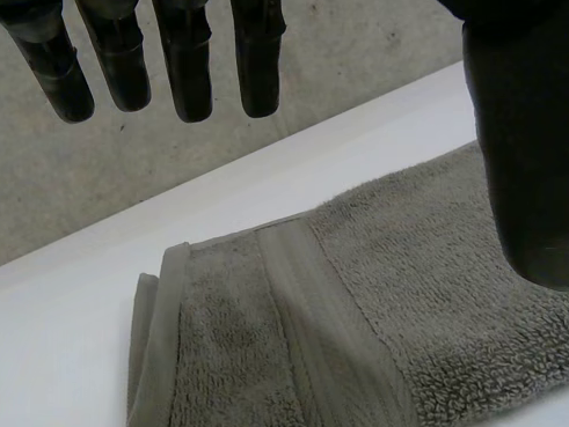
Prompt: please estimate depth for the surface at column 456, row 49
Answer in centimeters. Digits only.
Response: 75.9

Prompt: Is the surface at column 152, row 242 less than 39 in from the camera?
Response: yep

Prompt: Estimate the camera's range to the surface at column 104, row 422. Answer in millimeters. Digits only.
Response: 212

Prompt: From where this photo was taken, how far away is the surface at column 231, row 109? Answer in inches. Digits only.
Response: 25.3

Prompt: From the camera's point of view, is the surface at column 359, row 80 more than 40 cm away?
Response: yep

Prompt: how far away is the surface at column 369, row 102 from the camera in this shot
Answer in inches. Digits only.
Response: 27.5

